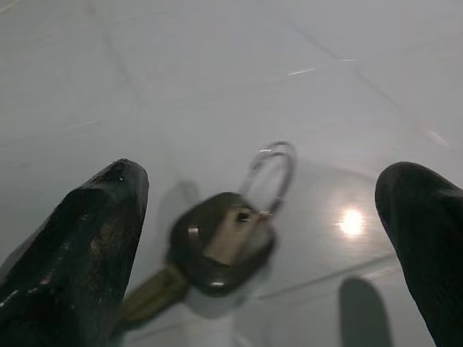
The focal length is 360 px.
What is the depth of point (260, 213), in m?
0.12
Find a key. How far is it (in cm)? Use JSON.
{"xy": [223, 240], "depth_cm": 11.5}
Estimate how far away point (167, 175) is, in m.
0.15
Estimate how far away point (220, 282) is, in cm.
10.9
